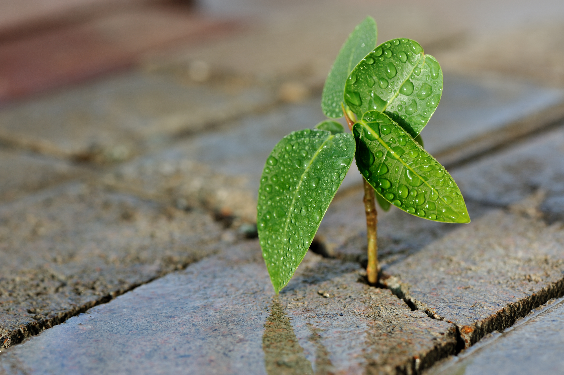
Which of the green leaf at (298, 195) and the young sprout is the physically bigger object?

the young sprout

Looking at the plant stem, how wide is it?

roughly 4 mm

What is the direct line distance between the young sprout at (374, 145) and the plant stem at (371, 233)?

roughly 42 mm

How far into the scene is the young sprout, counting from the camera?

roughly 288 mm

